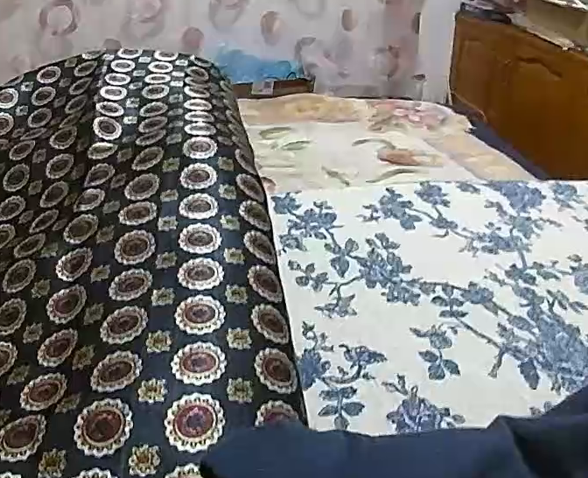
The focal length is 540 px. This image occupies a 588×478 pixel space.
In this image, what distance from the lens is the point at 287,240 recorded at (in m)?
0.31

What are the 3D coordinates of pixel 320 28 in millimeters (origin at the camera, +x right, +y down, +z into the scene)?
(101, -828, 2001)

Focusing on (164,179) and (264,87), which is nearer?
(164,179)

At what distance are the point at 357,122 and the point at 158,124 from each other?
3.523ft

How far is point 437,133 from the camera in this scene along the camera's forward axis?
4.220 ft

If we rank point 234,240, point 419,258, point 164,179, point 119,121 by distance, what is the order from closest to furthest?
point 234,240 → point 164,179 → point 119,121 → point 419,258

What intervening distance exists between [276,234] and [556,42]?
1.74 meters

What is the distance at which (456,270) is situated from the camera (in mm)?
292

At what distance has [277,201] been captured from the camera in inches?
13.74

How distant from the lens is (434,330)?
248 mm

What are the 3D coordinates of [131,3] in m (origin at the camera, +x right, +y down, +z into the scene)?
(-0.564, -0.887, 1.784)

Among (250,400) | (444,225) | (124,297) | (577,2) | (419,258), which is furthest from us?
(577,2)

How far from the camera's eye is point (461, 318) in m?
0.26

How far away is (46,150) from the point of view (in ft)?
0.81

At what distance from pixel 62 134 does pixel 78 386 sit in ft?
0.53

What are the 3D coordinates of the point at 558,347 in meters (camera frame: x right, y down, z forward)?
(0.131, 0.047, 0.242)

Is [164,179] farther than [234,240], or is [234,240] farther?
[164,179]

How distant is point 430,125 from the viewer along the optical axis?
1.33 metres

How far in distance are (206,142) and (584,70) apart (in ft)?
5.60

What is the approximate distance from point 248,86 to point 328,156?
88.7 centimetres

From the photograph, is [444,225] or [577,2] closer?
[444,225]

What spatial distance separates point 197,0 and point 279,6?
0.989ft

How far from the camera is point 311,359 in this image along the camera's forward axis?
0.23 meters
